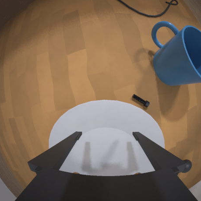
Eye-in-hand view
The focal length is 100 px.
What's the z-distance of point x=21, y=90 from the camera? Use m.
0.206
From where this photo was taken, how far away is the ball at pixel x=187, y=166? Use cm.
14.5
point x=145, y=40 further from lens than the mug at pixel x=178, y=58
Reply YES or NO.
YES
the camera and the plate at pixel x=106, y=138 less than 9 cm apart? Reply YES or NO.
NO
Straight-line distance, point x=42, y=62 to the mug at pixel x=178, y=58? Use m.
0.265
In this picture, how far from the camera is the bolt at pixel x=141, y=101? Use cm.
17.4
